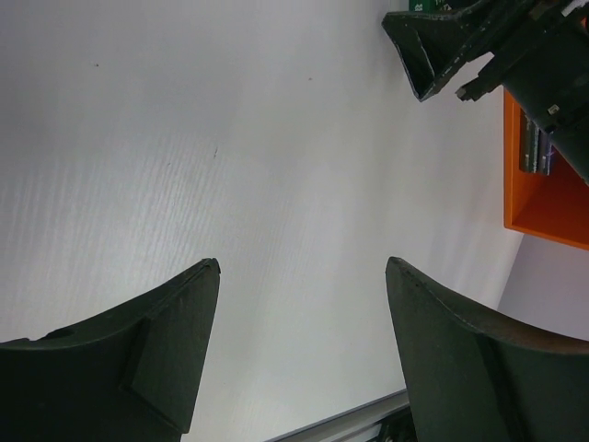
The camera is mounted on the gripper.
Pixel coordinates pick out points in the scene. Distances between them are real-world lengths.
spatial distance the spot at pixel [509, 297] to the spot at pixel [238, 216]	751 mm.
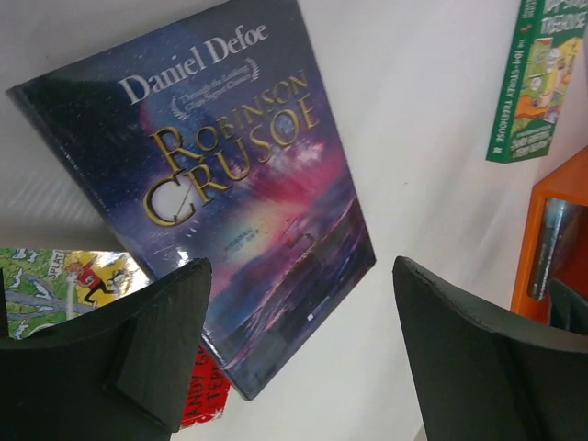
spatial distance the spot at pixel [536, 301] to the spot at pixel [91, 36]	839 mm.
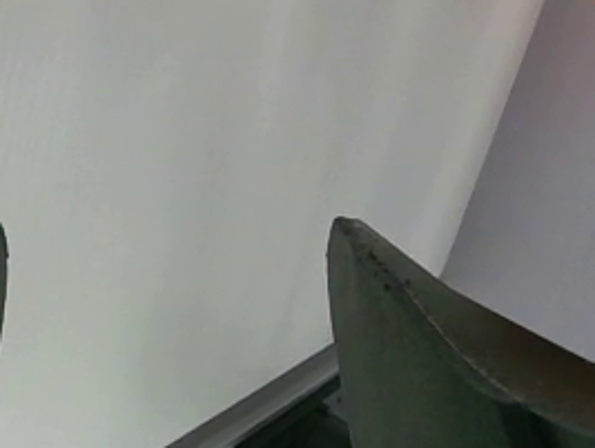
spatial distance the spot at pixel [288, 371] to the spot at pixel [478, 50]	286 mm.
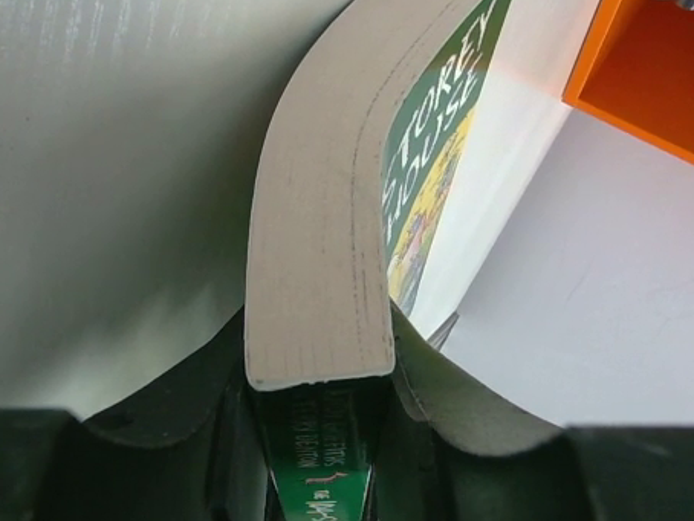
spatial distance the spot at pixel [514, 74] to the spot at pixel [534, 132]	197 mm.
